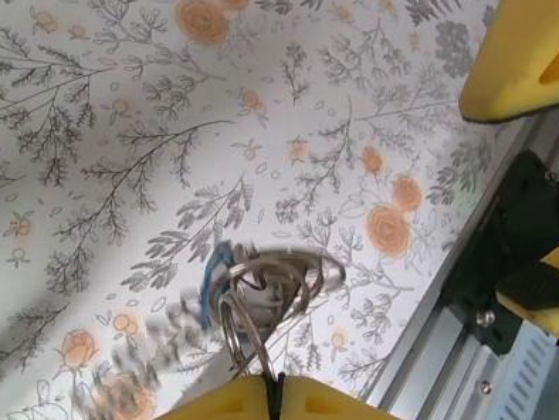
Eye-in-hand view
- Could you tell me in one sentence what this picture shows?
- A close view from a gripper shows a blurry bundle of curved, shiny metallic-looking loops with a bit of blue, above a white surface printed with grey sprigs and orange flowers, with yellow and black machine parts at the edges.
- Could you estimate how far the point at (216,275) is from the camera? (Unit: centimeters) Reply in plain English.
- The depth of the point at (216,275) is 33.3 cm.
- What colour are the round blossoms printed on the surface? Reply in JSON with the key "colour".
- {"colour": "orange"}
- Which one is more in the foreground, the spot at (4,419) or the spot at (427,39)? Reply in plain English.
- Looking at the spot at (4,419) and the spot at (427,39), what sits nearer the lens is the spot at (4,419).
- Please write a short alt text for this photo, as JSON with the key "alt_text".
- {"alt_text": "Blurry shiny loops near yellow gripper tips, over a white floral-patterned surface with a metal rail at the right"}
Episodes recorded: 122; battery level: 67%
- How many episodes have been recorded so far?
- 122 episodes
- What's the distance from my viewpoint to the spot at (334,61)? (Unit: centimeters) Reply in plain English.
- The z-distance from the camera to the spot at (334,61) is 44.2 cm.
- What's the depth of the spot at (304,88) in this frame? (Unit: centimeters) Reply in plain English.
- The spot at (304,88) appears at a camera distance of 41.7 cm.
